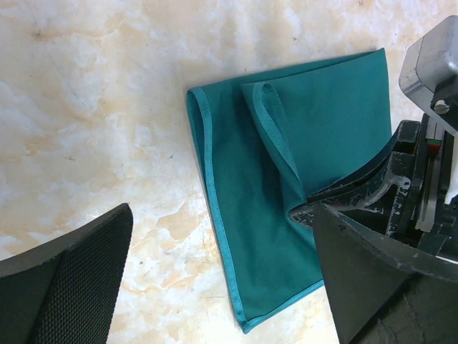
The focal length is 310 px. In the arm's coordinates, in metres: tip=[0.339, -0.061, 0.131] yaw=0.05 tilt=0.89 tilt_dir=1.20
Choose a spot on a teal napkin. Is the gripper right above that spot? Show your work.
Teal napkin: at (303, 107)
Going straight down, the gripper lands at: (159, 185)
Gap right in the image: about 0.145 m
Gap up in the image: about 0.070 m
Image right, in the arm's axes = (cos(yaw), sin(yaw)) = (cos(0.05), sin(0.05)) = (0.999, 0.050)
Image up, in the arm's axes = (-sin(yaw), cos(yaw)) = (-0.050, 0.999)
Move = gap right * image right + gap up * image up = 0.145 * (0.999, 0.050) + 0.070 * (-0.050, 0.999) = (0.141, 0.077) m
Target = tip + move = (0.339, -0.061) + (0.141, 0.077) = (0.480, 0.016) m
Length of the move = sqrt(0.141^2 + 0.077^2) = 0.161 m
Lined up (within 0.02 m)? 0.161 >= 0.02, so no
